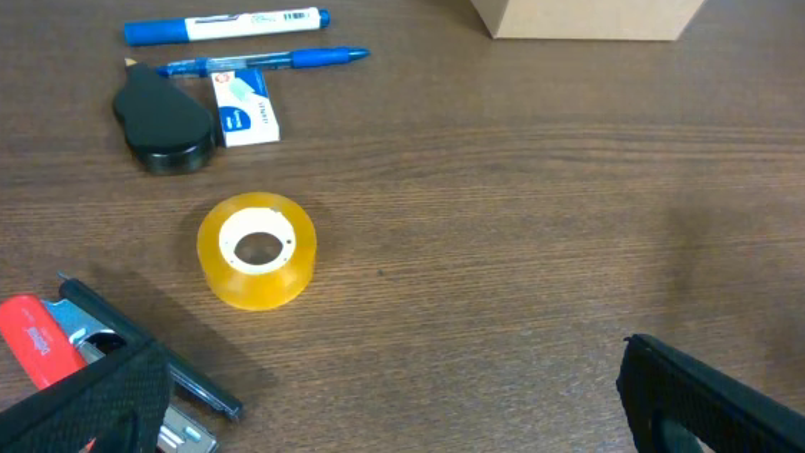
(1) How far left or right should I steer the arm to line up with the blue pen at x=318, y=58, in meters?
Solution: left 0.056
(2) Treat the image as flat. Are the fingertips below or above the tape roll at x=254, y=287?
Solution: Below
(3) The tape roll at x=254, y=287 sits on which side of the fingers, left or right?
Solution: left
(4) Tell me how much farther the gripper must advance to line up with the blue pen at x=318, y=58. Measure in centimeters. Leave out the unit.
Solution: 25.9
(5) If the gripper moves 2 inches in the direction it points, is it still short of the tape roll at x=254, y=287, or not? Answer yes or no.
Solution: Yes
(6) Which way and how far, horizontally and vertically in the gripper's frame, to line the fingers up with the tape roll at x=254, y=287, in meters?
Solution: left 0.064, down 0.055
